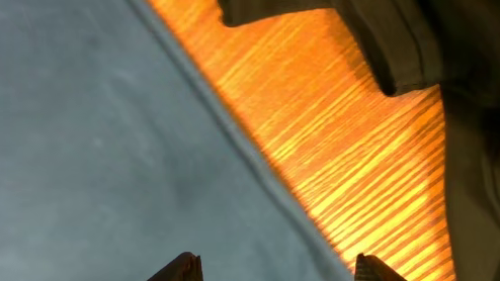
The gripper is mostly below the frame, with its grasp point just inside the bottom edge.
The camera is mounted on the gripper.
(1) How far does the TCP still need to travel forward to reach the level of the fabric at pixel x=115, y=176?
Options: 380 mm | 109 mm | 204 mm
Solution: 109 mm
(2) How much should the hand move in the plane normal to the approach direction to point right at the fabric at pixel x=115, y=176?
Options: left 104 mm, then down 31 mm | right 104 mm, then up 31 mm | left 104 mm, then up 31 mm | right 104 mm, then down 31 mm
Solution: left 104 mm, then down 31 mm
